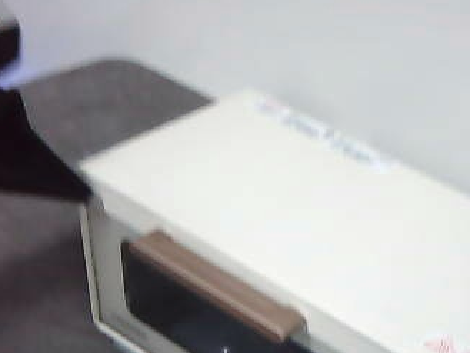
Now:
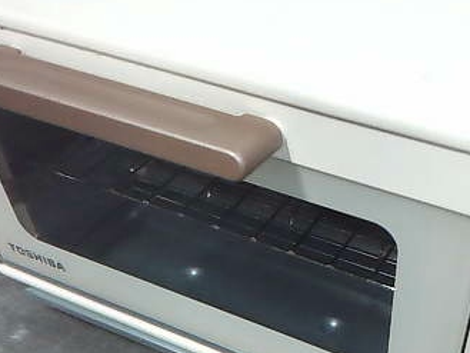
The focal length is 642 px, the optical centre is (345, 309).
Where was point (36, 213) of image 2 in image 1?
[137, 300]
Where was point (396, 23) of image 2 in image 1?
[379, 264]
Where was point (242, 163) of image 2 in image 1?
[282, 335]
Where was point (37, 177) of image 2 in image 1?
[144, 280]
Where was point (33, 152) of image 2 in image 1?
[146, 265]
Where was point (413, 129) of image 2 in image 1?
[372, 339]
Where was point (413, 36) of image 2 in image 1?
[386, 276]
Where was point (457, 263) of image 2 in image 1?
out of view
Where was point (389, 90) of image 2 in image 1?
[365, 314]
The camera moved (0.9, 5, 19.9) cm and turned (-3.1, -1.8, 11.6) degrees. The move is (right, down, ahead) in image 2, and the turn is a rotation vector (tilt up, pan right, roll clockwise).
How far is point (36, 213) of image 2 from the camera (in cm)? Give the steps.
Match in image 1: (137, 300)
Lens distortion: small
Corrected for the turn = (137, 300) rotated by (3.1, 1.8, -11.6) degrees = (158, 305)
Shift in x = 158 - 36 = 122 px
Pixels from centre = 158 - 345 = -187 px
Depth = (focal length * move right - pixels from centre * move ahead) / shift = (642 * 0.9 - (-187) * 19.9) / 122 = (577.8 - (-3721.3)) / 122 = 4299.1 / 122 = 35.2 cm
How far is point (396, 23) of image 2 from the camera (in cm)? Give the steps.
Match in image 1: (379, 264)
Lens distortion: small
Corrected for the turn = (379, 264) rotated by (3.1, 1.8, -11.6) degrees = (386, 221)
Shift in y = 221 - 23 = 198 px
Pixels from centre = 221 - 309 = -88 px
Depth = (focal length * move down - pixels from centre * move ahead) / shift = (642 * 5 - (-88) * 19.9) / 198 = (3210 - (-1751.2)) / 198 = 4961.2 / 198 = 25.1 cm
